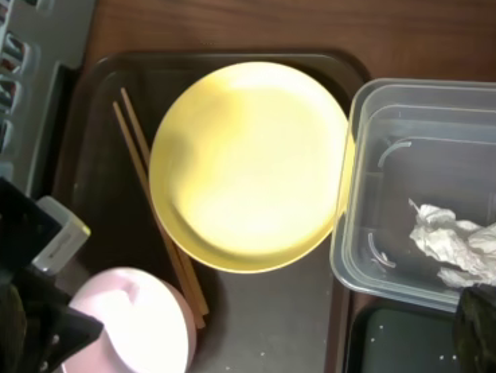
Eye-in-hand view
fingertips to the round yellow plate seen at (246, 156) along approach axis = 0.295 m
the round yellow plate lateral side relative to the gripper = right
